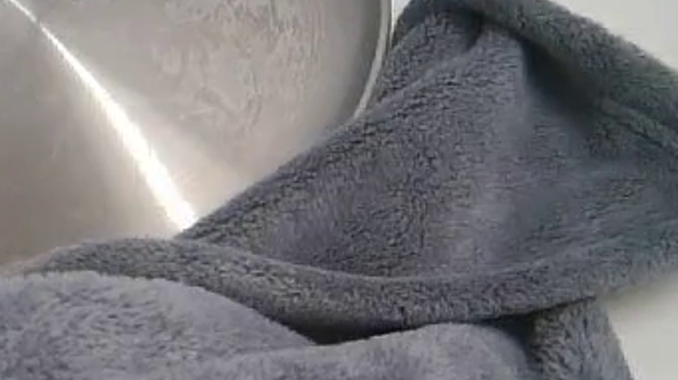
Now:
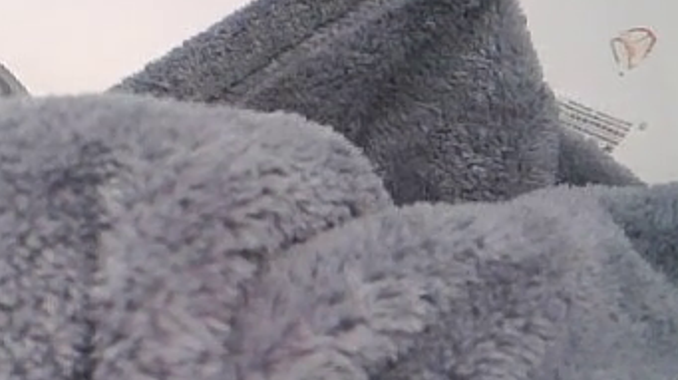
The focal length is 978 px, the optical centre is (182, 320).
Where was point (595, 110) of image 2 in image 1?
out of view
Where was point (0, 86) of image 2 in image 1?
out of view
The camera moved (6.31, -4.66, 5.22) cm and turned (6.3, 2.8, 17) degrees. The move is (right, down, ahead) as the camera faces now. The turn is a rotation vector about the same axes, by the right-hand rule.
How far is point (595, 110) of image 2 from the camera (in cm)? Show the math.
Same point in image 1: out of view, so can't triangulate
Depth ≈ 32.0 cm
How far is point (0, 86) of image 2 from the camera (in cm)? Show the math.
Same point in image 1: out of view, so can't triangulate
Depth ≈ 34.6 cm
